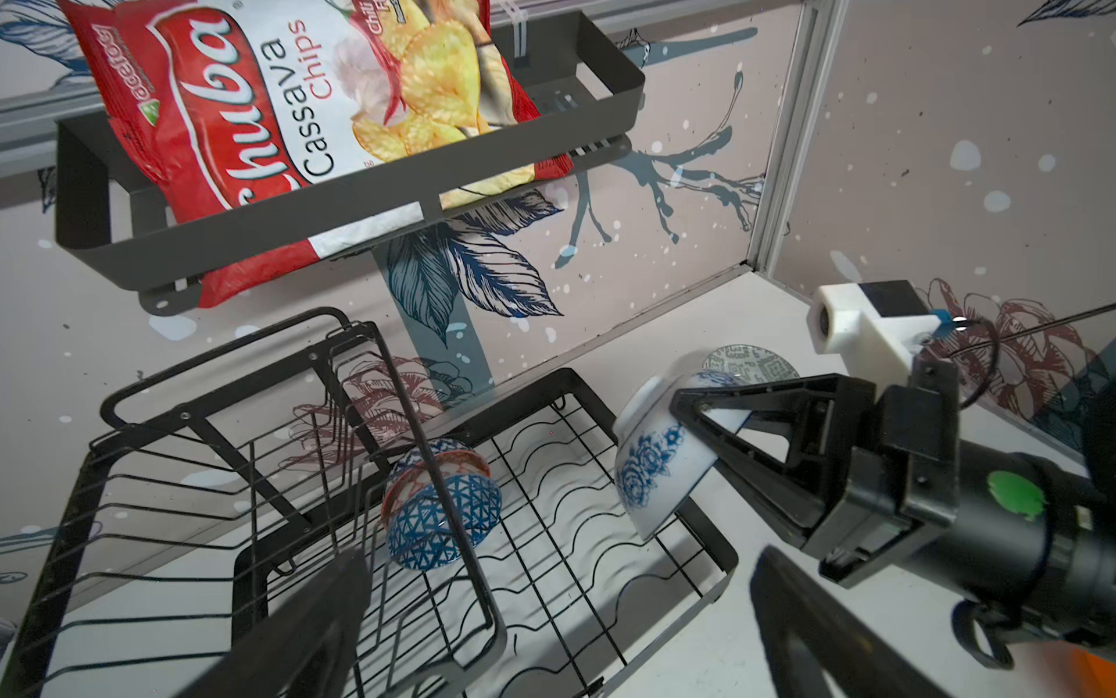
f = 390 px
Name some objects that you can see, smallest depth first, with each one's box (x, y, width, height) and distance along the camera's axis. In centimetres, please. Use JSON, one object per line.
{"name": "red chips bag", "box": [59, 0, 512, 308], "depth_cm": 25.4}
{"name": "blue patterned bowl", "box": [387, 474, 115, 97], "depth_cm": 37.5}
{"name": "black metal dish rack", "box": [56, 11, 588, 304], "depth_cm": 40.1}

